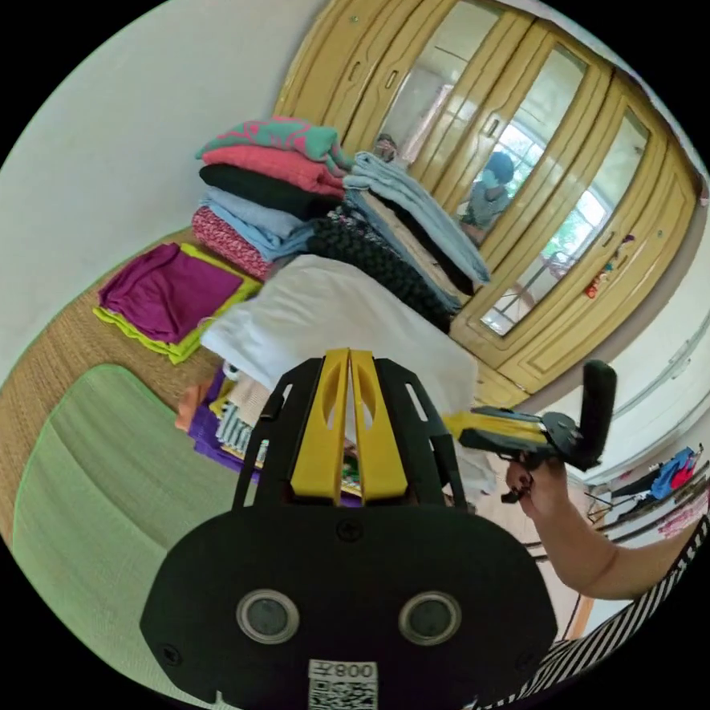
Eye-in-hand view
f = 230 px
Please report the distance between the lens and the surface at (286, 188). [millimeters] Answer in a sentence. The range from the camera to the surface at (286, 188) is 538mm.
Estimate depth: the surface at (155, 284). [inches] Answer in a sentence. Along the camera's viewing axis, the surface at (155, 284) is 20in out.
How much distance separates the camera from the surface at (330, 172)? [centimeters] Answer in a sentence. From the viewpoint of this photo, the surface at (330, 172) is 56cm away.
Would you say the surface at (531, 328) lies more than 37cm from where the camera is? Yes.
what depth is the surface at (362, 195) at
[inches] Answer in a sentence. Relative to the camera, the surface at (362, 195) sits at a depth of 20in.
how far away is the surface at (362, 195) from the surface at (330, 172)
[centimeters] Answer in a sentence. A straight line from the surface at (330, 172) to the surface at (362, 195) would be 19cm long.
